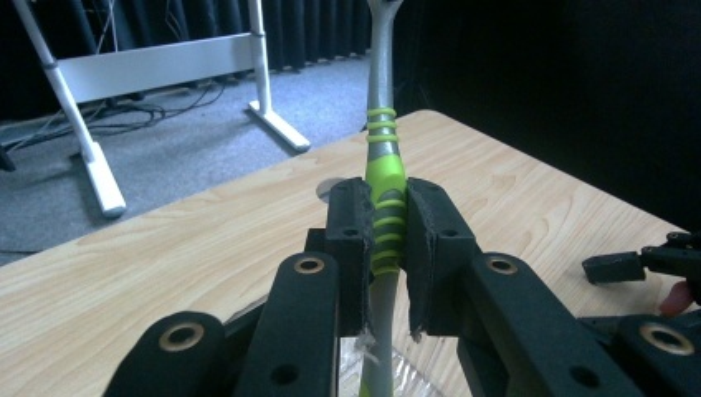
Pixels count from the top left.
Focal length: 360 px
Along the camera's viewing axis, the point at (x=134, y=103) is 174.4 centimeters out.
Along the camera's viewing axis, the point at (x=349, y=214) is 8.7 centimeters out.
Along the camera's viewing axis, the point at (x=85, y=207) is 121.7 centimeters out.
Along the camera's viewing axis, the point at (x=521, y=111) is 121.4 centimeters out.
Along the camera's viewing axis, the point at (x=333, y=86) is 206.0 centimeters out.
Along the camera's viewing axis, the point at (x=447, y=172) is 42.8 centimeters out.
